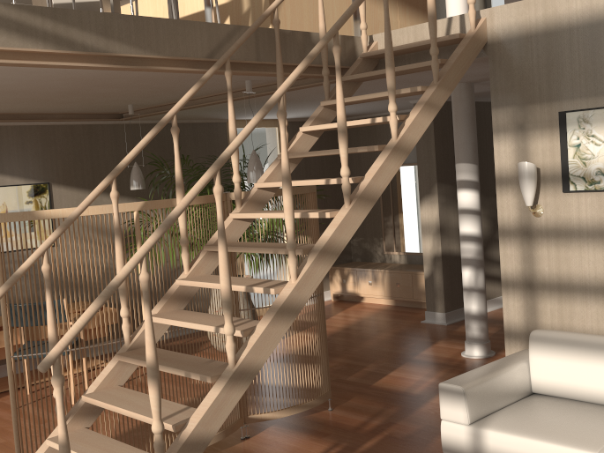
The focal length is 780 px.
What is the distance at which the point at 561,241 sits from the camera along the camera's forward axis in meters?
4.76

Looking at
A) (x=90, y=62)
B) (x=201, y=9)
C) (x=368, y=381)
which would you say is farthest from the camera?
(x=201, y=9)

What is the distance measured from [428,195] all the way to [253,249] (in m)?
4.36

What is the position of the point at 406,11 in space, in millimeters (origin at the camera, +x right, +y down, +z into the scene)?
(1027, -2126, 7668)

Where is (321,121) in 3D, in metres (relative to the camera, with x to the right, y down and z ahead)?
(0.13, -0.71, 5.27)

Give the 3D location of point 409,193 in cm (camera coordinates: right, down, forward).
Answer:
(136, -42, 984)

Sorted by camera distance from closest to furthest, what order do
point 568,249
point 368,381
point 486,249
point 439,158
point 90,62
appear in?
1. point 90,62
2. point 568,249
3. point 368,381
4. point 439,158
5. point 486,249

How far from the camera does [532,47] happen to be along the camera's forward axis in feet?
15.6

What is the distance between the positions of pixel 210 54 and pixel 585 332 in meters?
2.85

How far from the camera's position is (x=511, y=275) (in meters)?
5.04

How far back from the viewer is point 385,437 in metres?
5.04

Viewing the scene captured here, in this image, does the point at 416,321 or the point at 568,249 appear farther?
the point at 416,321

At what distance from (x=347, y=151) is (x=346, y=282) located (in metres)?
6.04

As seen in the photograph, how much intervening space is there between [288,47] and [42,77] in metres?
1.62

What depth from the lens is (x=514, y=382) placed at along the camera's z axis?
171 inches

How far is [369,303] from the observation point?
9.89 m

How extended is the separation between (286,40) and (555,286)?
237cm

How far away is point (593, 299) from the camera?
15.2 ft

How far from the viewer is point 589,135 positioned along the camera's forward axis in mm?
4534

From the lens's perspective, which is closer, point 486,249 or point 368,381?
point 368,381

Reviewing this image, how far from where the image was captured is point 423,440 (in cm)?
494

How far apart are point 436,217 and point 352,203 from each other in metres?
4.27

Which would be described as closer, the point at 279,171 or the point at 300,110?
the point at 279,171
